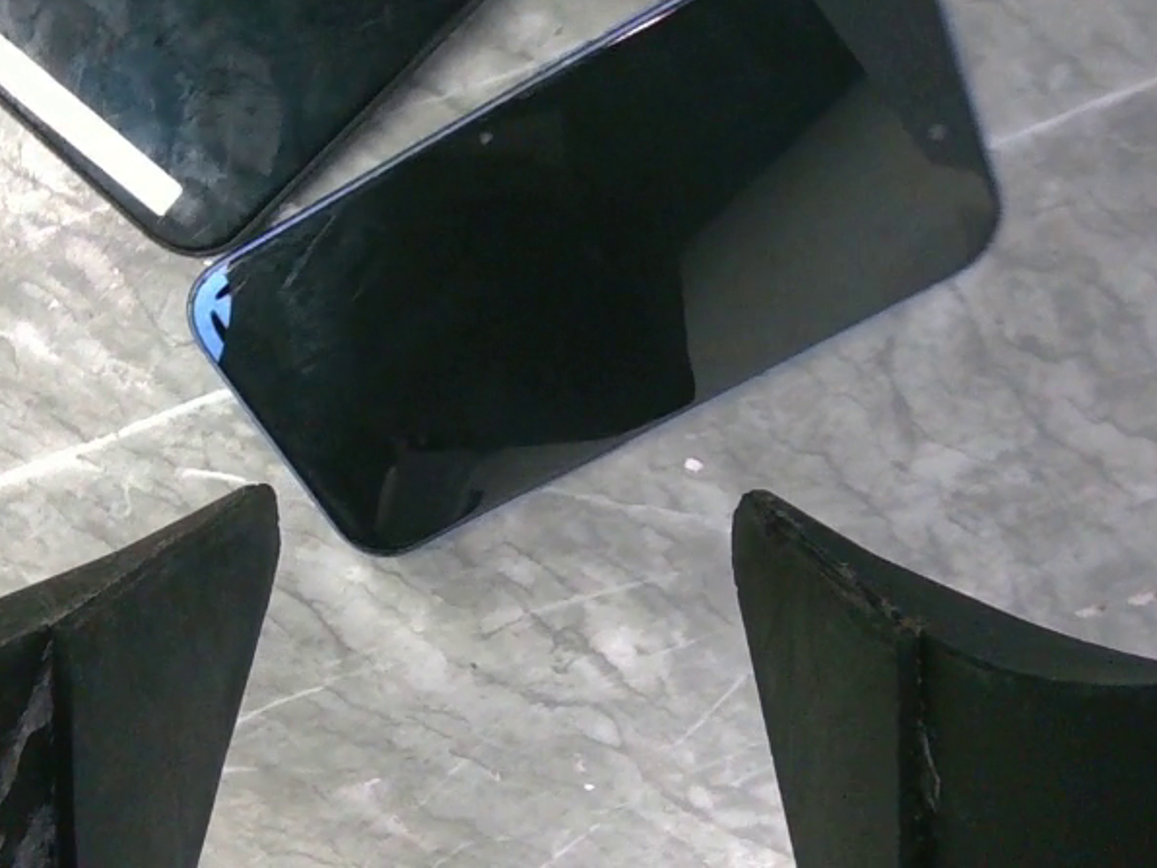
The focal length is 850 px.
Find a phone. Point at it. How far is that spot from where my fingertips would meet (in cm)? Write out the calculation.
Where the fingertips would meet: at (504, 504), depth ≈ 14.9 cm
Phone: at (725, 187), depth ≈ 15.9 cm
Forward = object depth − fingertip depth = 15.9 − 14.9 = 1.0 cm
Right of the fingertips ≈ 4.1 cm
Down from the fingertips ≈ -5.8 cm
Total distance = √(forward² + right² + down²) = √(1.0² + 4.1² + (-5.8)²) = 7.2 cm
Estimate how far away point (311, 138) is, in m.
0.147
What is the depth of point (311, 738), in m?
0.206
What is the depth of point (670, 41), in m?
0.148
